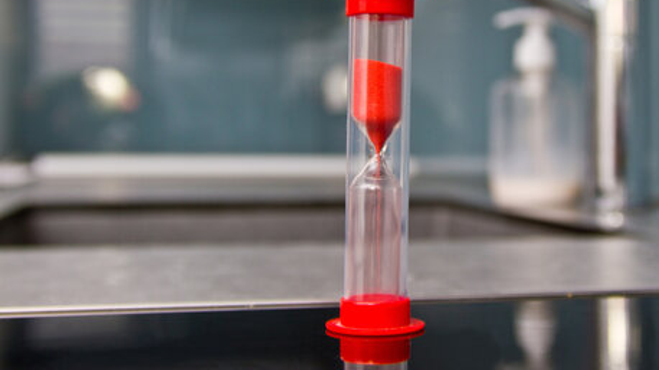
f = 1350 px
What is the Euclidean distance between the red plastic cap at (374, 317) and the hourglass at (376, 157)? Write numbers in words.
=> four centimetres
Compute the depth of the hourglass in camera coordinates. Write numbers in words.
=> thirty-six centimetres
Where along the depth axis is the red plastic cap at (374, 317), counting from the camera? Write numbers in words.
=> thirty-five centimetres
